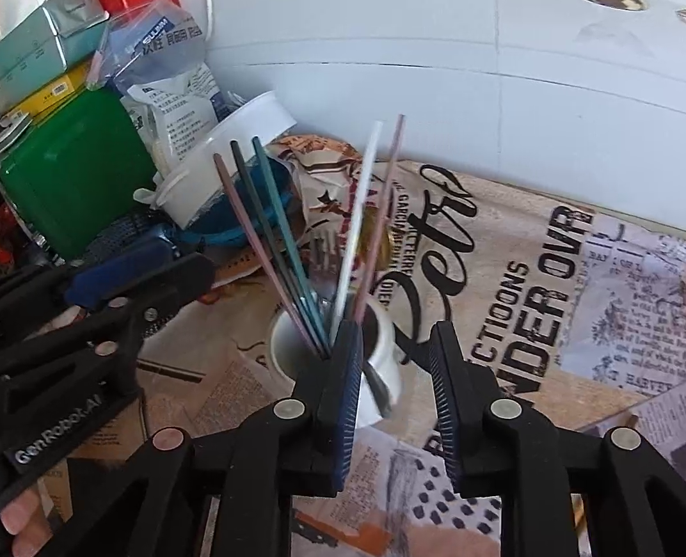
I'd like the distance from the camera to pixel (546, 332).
0.320 m
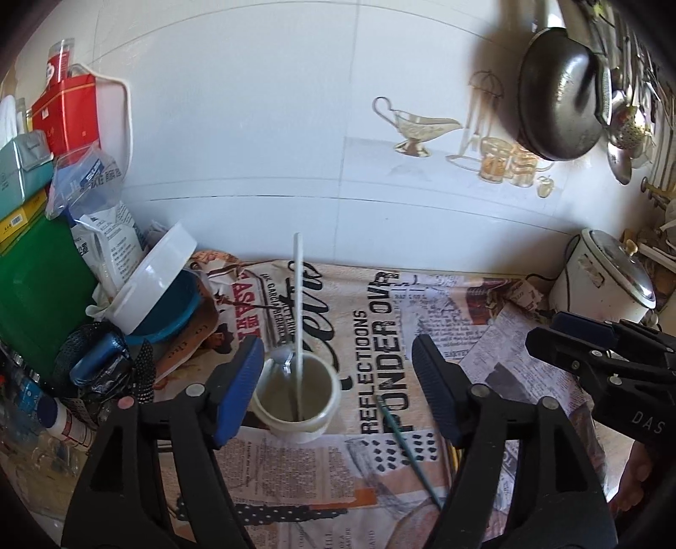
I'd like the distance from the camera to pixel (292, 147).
0.320 m
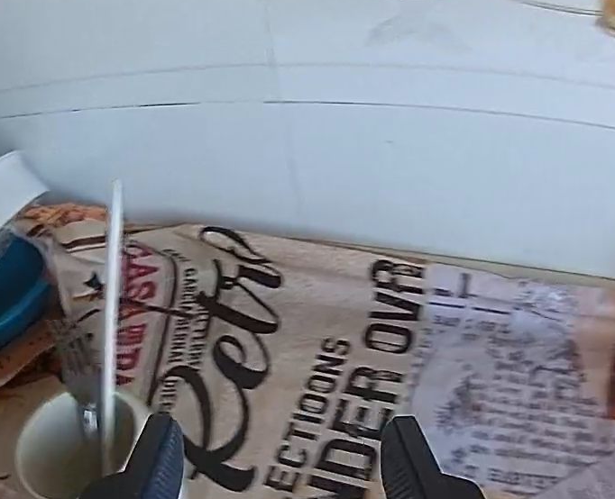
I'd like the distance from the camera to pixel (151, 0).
0.363 m
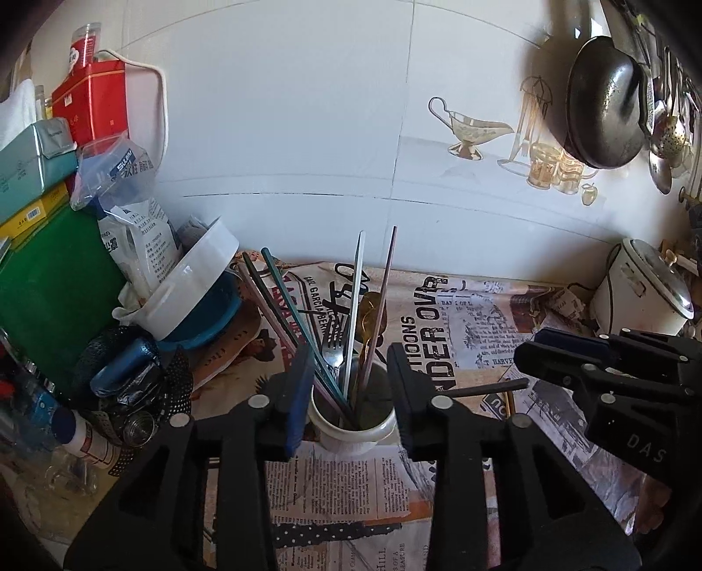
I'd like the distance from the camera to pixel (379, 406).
0.237 m
